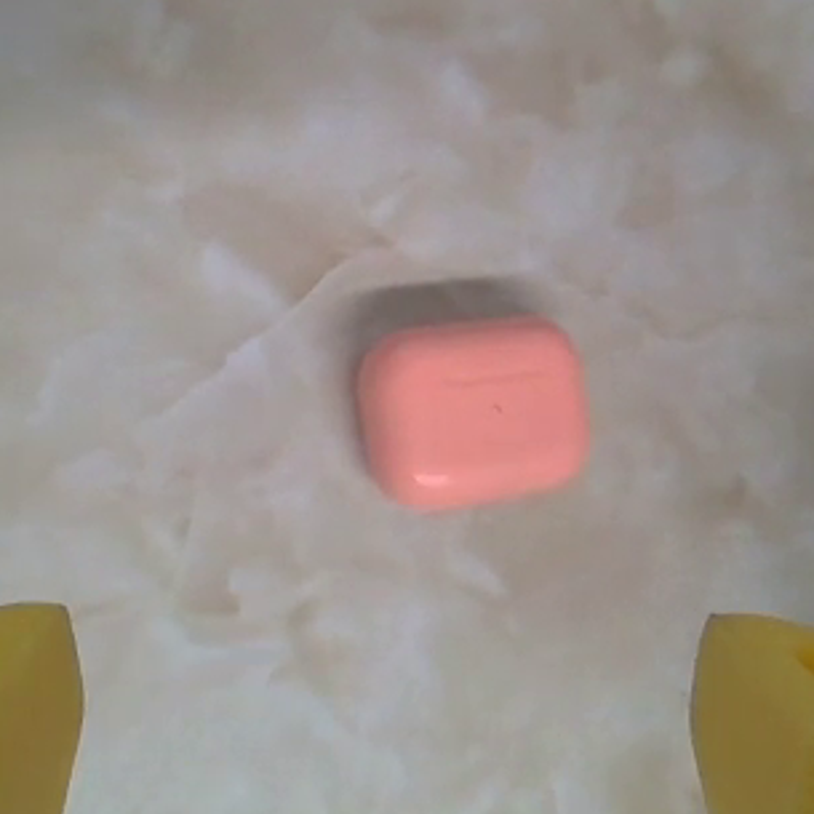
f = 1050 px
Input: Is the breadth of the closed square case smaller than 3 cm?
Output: no
